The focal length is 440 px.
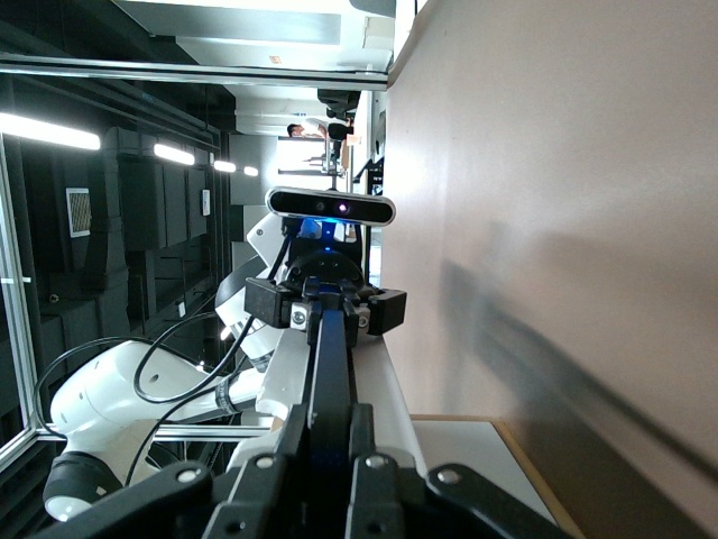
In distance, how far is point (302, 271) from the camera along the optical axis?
33.3 centimetres

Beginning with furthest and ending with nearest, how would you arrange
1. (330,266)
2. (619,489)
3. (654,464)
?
(330,266) > (619,489) > (654,464)

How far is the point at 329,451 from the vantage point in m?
0.131

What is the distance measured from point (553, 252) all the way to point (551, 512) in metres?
0.182

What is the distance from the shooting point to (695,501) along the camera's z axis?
0.192 metres

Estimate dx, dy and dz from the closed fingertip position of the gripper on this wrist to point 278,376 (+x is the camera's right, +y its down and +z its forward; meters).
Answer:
(-0.035, -0.002, 0.075)

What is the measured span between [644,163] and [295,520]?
23.5 centimetres

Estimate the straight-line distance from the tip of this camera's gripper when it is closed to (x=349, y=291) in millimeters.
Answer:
141

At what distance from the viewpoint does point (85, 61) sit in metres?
1.204

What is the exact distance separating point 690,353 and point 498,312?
0.752 feet

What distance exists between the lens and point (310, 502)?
0.126 m

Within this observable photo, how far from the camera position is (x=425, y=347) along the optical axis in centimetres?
75.1

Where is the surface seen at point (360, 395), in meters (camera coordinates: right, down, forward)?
(-0.001, 0.060, 0.210)

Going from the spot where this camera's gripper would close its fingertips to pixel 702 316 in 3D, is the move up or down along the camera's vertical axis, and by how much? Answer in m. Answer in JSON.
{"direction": "up", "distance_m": 0.040}

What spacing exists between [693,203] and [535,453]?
0.750ft

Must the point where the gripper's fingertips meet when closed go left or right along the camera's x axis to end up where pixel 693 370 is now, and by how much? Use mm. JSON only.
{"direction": "right", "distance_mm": 160}

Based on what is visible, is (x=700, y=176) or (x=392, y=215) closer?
(x=700, y=176)

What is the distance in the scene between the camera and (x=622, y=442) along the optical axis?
0.241 metres

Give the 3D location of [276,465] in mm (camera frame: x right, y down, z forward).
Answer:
(-23, 52, 116)

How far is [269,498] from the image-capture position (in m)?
0.099

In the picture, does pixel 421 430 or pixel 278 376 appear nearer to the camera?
pixel 278 376

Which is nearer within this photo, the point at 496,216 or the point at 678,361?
the point at 678,361

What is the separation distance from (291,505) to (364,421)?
35mm

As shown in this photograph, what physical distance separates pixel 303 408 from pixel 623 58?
257mm

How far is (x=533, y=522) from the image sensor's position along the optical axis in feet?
0.309

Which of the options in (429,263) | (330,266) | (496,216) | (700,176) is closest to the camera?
(700,176)

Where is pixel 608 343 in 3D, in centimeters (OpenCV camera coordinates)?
(14.6, 4.2, 25.5)
